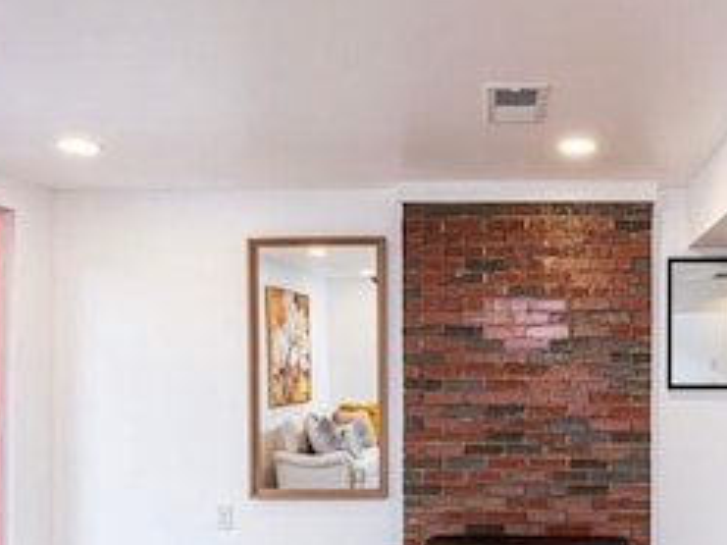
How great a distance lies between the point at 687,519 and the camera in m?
3.78

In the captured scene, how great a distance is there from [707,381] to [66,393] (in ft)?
11.2

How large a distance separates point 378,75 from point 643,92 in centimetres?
88

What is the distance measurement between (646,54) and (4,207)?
10.8ft

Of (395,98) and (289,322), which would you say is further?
(289,322)

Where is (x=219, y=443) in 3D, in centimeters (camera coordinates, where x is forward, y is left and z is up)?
(444, 73, -93)

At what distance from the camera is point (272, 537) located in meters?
4.31

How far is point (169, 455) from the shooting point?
4482 mm

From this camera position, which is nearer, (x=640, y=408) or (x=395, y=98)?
(x=395, y=98)

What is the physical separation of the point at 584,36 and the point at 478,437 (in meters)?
2.31

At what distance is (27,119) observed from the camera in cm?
342

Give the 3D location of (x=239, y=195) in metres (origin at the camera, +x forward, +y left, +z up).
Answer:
(4.56, 0.61, 0.38)

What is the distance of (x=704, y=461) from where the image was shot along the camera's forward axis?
149 inches

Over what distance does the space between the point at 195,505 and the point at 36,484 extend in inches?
31.3

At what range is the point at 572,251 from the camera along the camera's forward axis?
401 centimetres

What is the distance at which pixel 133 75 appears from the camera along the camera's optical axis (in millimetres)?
2857

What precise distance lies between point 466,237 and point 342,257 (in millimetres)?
710

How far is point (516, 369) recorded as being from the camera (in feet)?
13.1

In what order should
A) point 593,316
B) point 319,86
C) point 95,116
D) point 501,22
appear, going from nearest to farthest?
point 501,22, point 319,86, point 95,116, point 593,316

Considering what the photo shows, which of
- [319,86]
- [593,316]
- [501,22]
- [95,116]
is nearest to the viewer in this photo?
[501,22]

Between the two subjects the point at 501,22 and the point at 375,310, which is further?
the point at 375,310

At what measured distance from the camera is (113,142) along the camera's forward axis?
371 centimetres

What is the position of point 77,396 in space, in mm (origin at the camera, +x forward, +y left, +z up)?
(4629, 1468, -691)
